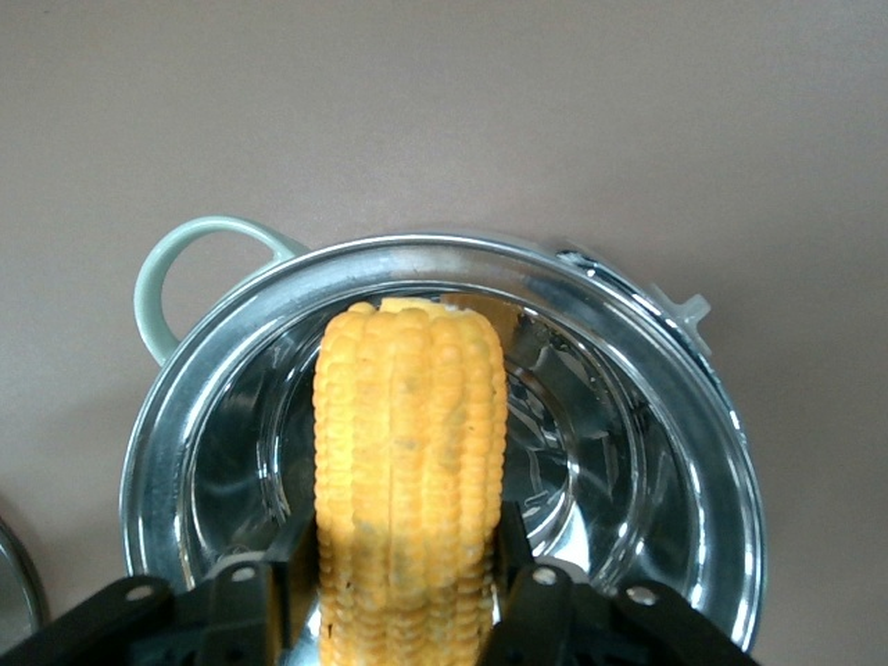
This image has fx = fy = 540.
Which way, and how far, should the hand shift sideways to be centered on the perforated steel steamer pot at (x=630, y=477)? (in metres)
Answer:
Roughly 0.088 m to the right.
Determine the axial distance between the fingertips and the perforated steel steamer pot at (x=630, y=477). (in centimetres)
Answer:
The perforated steel steamer pot at (x=630, y=477): 6.0 cm.
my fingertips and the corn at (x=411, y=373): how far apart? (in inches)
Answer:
roughly 2.3 in
